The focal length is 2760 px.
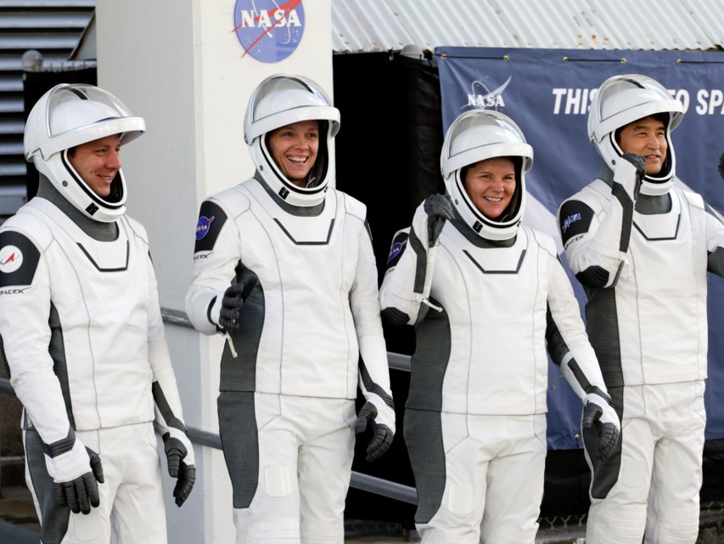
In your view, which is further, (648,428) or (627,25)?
(627,25)

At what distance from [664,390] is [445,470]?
104cm

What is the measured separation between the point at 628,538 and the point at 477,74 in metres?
3.45

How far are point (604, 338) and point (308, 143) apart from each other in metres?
1.41

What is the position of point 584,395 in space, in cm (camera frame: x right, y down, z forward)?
(71, 40, 883)

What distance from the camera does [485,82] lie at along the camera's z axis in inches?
480

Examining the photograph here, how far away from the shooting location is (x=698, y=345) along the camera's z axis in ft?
31.1

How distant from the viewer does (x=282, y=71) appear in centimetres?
1098

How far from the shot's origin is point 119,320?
8023 mm

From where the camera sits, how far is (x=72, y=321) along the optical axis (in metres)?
7.87

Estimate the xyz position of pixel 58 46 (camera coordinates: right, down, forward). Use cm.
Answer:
(-170, -126, 1539)

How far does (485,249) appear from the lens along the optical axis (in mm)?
8803

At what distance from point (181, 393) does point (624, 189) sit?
245 centimetres

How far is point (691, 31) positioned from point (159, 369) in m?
6.72

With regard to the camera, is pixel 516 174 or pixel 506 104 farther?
pixel 506 104

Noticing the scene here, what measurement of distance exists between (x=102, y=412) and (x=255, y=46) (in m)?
3.20

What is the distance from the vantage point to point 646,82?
9683mm

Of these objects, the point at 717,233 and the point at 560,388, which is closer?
the point at 717,233

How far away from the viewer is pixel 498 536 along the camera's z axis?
28.4 feet

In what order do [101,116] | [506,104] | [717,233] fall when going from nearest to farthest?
[101,116], [717,233], [506,104]

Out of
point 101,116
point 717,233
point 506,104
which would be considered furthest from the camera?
point 506,104

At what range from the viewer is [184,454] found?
27.1 feet

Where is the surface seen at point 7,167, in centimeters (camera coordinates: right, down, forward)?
(-193, -57, 1498)
